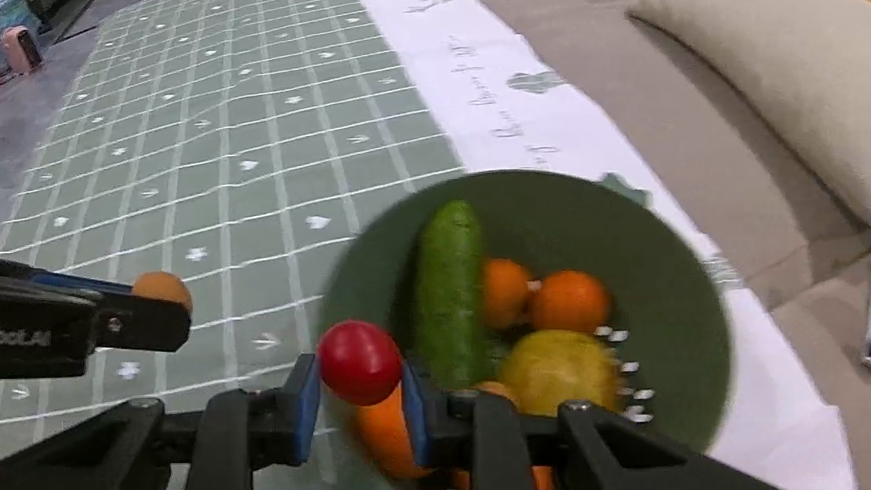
<question>Hey, the place where the glossy red round fruit at (360,360) is: how would the dark green cucumber at (450,292) have to move to get there, in the camera's left/right, up/down and forward/back? I need it in cm. Use signs: + is left and up and forward.</question>
<answer>4.3, -0.8, -11.4</answer>
<question>Does sliding the glossy red round fruit at (360,360) across to the green bowl at (673,251) bring it closer to the camera or take it farther from the camera?</question>
<answer>farther</answer>
<question>The glossy red round fruit at (360,360) is staying where it is; to get the yellow-green round fruit at (560,370) there, must it go farther from the camera or closer to it?</question>
<answer>closer</answer>
<question>To bring the green bowl at (673,251) to the dark green cucumber, is the motion to the right or to the left in the image?</question>
<answer>left</answer>
